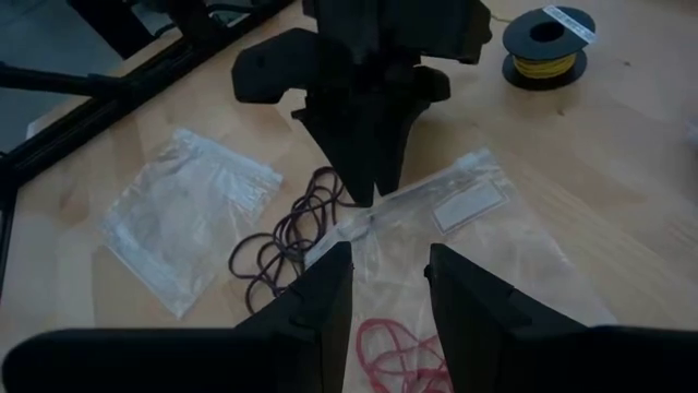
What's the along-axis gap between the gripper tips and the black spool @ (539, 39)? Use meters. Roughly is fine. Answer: 0.23
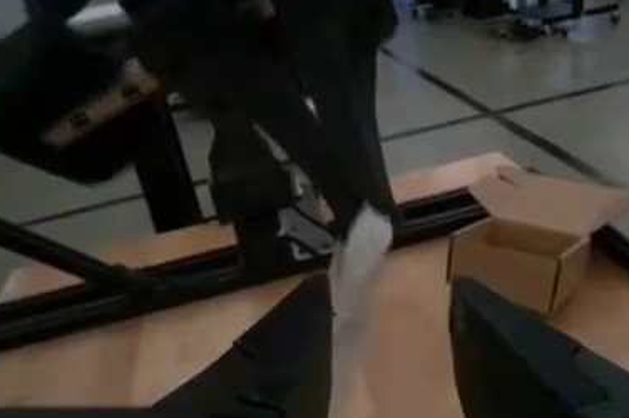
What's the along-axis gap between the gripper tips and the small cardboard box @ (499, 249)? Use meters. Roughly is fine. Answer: 0.35
